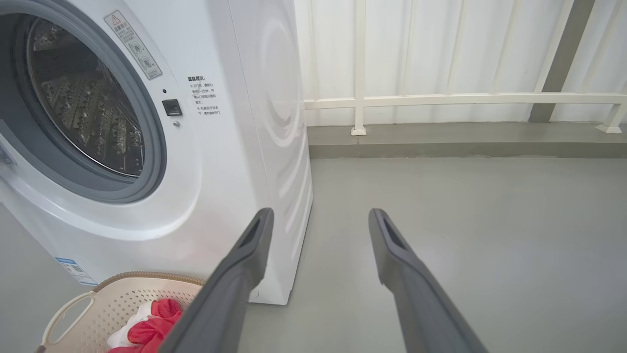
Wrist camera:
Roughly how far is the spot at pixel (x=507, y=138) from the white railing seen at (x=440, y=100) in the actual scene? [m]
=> Close to 0.37 metres.
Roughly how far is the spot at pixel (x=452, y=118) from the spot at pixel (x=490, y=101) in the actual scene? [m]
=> Close to 0.20 metres.
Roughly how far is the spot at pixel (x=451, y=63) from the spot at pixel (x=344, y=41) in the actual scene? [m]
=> Close to 0.55 metres.
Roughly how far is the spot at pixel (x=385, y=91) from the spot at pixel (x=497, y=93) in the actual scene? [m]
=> Close to 0.55 metres.
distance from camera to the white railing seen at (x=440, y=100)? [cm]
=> The depth is 118 centimetres.
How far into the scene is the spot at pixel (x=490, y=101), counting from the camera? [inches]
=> Depth: 46 inches.
